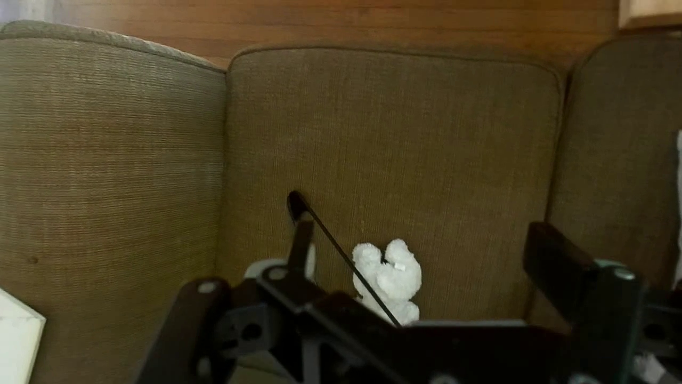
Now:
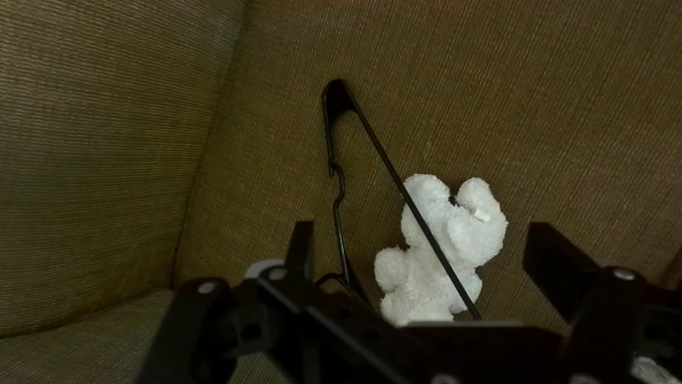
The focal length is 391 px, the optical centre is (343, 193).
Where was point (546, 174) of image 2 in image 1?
[438, 227]
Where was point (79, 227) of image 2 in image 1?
[147, 332]
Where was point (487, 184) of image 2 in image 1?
[403, 242]
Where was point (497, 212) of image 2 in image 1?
[411, 261]
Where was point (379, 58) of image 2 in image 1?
[317, 172]
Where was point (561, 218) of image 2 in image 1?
[456, 254]
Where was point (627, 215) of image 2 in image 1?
[494, 243]
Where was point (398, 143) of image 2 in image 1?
[343, 225]
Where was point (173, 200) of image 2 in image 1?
hidden
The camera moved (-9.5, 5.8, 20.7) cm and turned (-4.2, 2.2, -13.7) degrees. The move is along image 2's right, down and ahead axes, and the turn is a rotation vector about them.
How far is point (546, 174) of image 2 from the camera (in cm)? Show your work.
Same point in image 1: (438, 227)
Lens distortion: small
Corrected for the turn = (438, 227) rotated by (4.2, -2.2, 13.7) degrees = (415, 218)
Disparity in x = 415 - 546 = -131 px
Pixels from centre = 415 - 343 = 72 px
Depth = (focal length × move right - pixels from centre × move ahead) / disparity = (391 × (-9.5) - 72 × 20.7) / (-131) = (-3714.5 - 1490.4) / (-131) = -5204.9 / (-131) = 39.7 cm
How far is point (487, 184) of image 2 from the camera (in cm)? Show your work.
Same point in image 1: (403, 242)
Lens distortion: small
Corrected for the turn = (403, 242) rotated by (4.2, -2.2, 13.7) degrees = (378, 224)
Disparity in x = 378 - 487 = -109 px
Pixels from centre = 378 - 343 = 35 px
Depth = (focal length × move right - pixels from centre × move ahead) / disparity = (391 × (-9.5) - 35 × 20.7) / (-109) = (-3714.5 - 724.5) / (-109) = -4439 / (-109) = 40.7 cm
